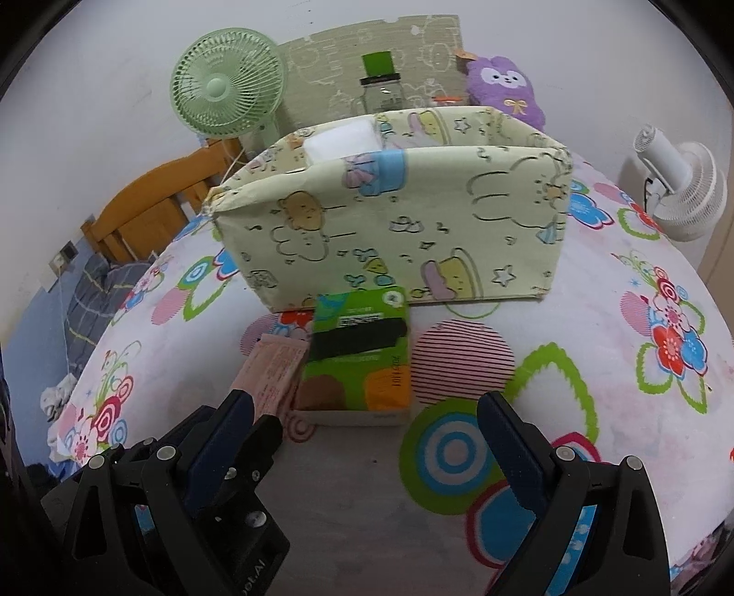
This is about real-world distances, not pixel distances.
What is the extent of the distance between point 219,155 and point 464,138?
616 mm

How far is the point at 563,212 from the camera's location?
0.351ft

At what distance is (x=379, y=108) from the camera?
38.6cm

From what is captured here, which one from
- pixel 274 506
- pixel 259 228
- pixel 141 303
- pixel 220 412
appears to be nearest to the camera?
pixel 220 412

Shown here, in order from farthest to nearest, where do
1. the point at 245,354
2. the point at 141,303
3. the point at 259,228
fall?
the point at 141,303 → the point at 245,354 → the point at 259,228

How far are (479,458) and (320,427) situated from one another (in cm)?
7.9

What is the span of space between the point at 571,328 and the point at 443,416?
0.096 meters

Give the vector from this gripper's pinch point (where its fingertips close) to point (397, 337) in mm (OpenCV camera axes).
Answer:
(14, -25, 6)

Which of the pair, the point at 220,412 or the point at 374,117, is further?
the point at 374,117

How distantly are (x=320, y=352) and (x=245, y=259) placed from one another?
0.071 m

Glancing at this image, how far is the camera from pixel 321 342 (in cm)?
14.3

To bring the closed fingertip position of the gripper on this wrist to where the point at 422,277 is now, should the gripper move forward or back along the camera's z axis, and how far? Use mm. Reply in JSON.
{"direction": "forward", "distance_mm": 24}

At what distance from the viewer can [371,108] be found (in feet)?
1.277

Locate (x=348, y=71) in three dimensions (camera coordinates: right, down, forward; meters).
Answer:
(-0.034, -0.511, 0.431)

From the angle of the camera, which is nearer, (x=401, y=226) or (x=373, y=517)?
(x=373, y=517)

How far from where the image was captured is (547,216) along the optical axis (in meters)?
0.111

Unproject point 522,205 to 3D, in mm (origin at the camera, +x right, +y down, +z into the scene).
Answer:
(73, -50, 110)

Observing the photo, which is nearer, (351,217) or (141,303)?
(351,217)

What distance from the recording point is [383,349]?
0.433ft

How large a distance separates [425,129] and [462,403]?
0.722ft

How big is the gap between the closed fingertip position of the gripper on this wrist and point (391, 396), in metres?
0.017

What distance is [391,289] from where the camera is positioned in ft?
0.517

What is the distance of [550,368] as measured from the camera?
126 millimetres

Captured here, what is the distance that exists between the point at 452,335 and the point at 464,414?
4.8cm

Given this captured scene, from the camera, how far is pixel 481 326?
156 millimetres

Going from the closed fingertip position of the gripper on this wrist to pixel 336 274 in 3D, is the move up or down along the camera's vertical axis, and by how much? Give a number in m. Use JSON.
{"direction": "up", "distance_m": 0.059}

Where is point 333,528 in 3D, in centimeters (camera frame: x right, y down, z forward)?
(-1.4, 9.5, 9.9)
